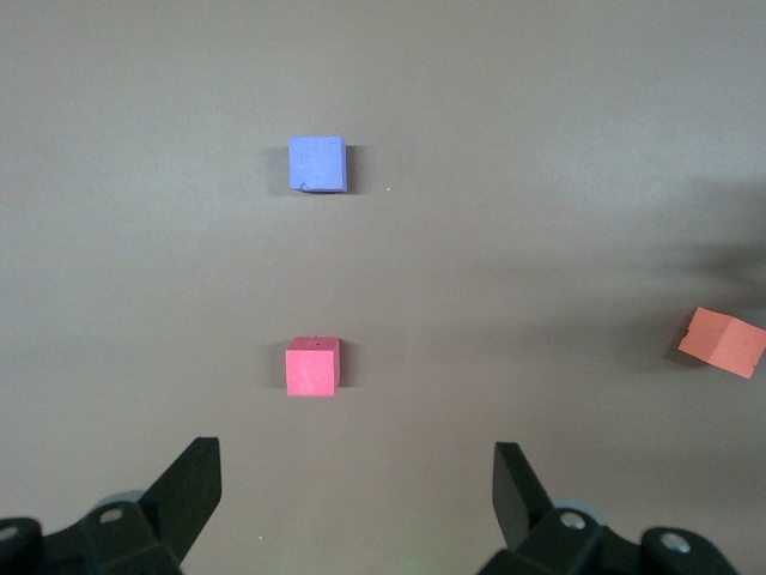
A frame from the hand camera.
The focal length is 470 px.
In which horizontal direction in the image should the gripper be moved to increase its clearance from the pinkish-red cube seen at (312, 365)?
right

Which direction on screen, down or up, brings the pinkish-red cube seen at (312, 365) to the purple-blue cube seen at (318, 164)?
up

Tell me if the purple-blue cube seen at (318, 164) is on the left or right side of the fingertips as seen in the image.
left

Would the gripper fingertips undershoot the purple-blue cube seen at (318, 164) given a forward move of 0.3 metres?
yes

